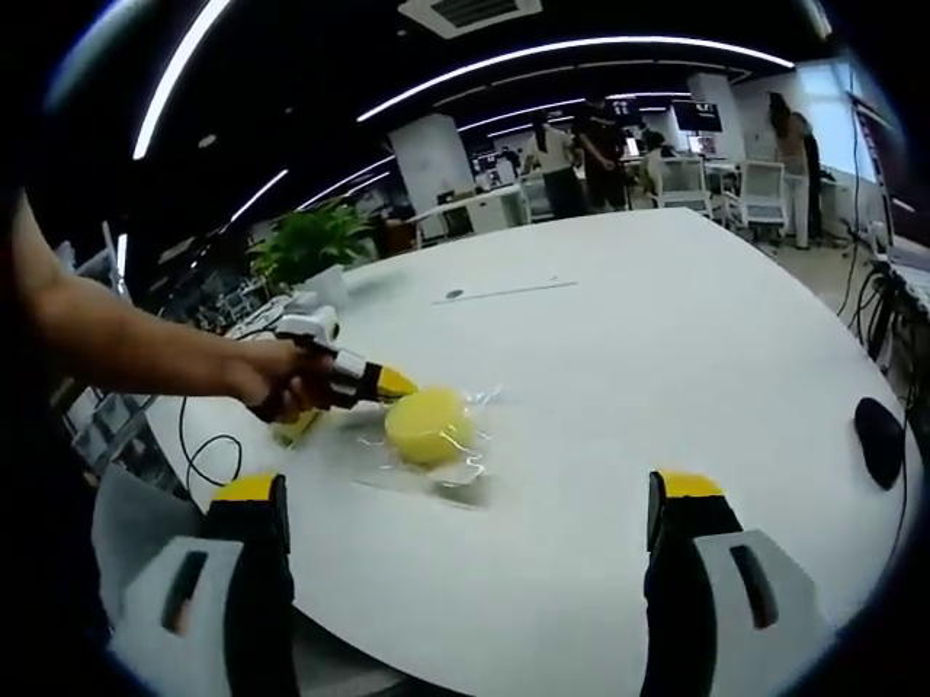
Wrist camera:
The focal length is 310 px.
Which side, right or left, should the arm veer to deliberately nudge the potted plant at column 321, row 238?
left
Between the potted plant at column 321, row 238 and the image centre, which has the larger pixel x-coordinate, the object or the centre?
the centre
Held at the same distance in front of a wrist camera, which would block more of the view, the potted plant at column 321, row 238 or the round yellow silicone block at column 427, row 424?
the potted plant
